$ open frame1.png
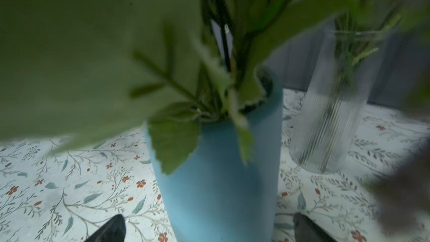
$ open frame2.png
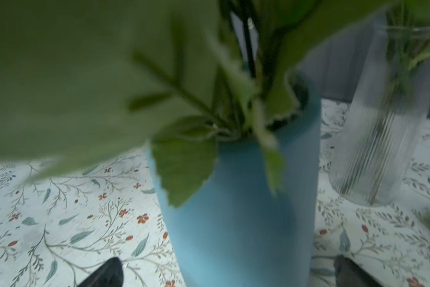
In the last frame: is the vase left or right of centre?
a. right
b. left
a. right
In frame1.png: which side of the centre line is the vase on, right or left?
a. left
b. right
b. right
